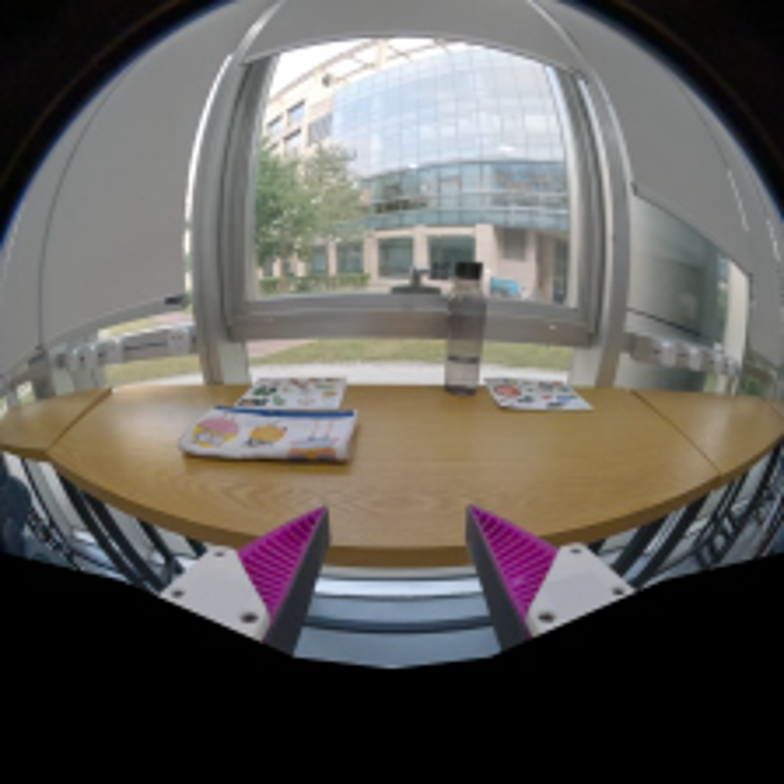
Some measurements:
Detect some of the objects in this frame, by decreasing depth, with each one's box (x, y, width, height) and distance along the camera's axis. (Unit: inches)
white sticker sheet: [486, 378, 106, 32]; 23.1 in
white sticker sheet: [234, 378, 112, 32]; 23.1 in
clear water bottle: [444, 262, 42, 134]; 20.6 in

